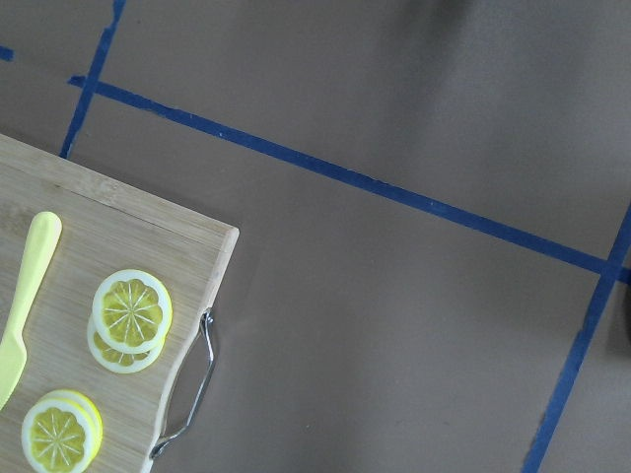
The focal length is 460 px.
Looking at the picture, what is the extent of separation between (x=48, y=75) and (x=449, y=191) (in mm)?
319

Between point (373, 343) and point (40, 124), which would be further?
point (40, 124)

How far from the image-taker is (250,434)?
0.33 m

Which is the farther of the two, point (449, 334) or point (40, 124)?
point (40, 124)

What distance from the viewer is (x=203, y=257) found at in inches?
12.72

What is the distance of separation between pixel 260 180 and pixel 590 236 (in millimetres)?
230

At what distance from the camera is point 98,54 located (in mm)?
351

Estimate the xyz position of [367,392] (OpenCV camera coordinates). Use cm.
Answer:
(3.6, 11.2, 32.4)

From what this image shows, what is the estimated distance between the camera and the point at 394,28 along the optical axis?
0.32 meters

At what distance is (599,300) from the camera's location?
304mm

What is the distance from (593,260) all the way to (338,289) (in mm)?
172

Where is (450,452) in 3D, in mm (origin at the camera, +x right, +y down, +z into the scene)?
(92, 151, 316)

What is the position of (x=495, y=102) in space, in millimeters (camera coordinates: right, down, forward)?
(123, -91, 314)

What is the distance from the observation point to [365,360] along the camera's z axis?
0.32m

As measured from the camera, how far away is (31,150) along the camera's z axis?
34.4cm

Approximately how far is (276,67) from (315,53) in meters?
0.03

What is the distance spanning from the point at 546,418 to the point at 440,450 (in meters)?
0.07

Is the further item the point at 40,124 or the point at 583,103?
the point at 40,124

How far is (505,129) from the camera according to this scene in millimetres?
313

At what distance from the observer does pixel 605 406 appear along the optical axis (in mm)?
303

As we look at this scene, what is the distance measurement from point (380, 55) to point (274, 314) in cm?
20.1
